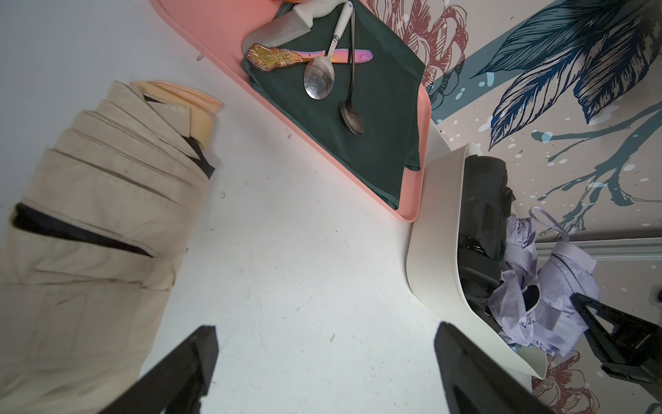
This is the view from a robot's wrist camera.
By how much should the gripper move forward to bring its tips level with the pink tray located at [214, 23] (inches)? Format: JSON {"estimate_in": 7.7}
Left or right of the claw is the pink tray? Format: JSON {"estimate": "left"}
